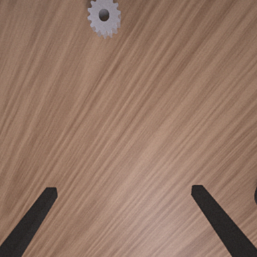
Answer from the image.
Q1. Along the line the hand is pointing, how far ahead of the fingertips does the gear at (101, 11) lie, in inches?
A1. Approximately 3.7 inches.

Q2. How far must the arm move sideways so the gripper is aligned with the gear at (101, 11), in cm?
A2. Maybe 2.5 centimetres left.

